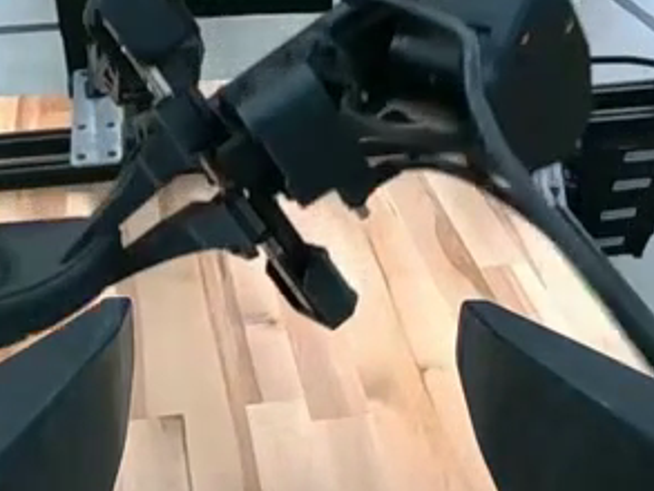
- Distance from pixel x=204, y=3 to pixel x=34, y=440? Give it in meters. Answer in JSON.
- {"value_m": 0.93}
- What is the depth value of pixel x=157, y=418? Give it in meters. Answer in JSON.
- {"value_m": 0.51}
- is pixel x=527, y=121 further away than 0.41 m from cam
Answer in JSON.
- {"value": false}
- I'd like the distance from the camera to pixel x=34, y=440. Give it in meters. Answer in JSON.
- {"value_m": 0.06}
